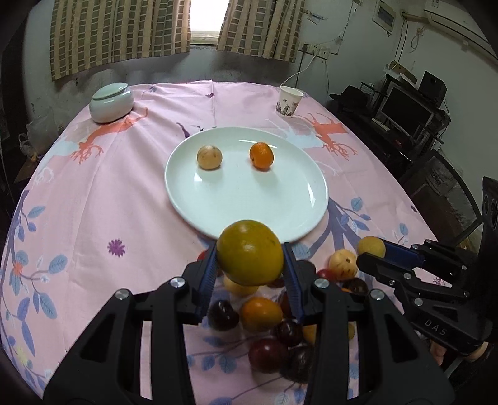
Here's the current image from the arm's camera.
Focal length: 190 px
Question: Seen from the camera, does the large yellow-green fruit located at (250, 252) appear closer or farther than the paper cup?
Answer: closer

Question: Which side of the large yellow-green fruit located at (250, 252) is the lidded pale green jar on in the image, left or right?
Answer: left

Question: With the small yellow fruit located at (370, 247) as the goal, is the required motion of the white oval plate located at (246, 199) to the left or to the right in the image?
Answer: right

